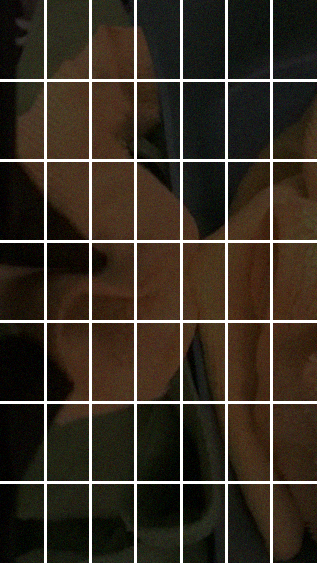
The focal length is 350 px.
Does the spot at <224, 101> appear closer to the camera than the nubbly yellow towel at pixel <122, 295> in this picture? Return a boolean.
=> False
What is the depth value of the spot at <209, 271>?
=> Approximately 11.4 cm.
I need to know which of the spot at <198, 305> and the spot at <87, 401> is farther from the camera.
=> The spot at <198, 305>.
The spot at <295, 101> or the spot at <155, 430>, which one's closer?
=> The spot at <155, 430>.
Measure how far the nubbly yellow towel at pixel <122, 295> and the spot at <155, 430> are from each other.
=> Approximately 6.5 cm.
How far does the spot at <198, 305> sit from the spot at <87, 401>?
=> Approximately 4.7 cm.
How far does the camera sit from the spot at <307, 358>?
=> Approximately 10.0 cm.
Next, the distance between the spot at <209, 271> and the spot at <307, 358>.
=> Approximately 3.8 cm.
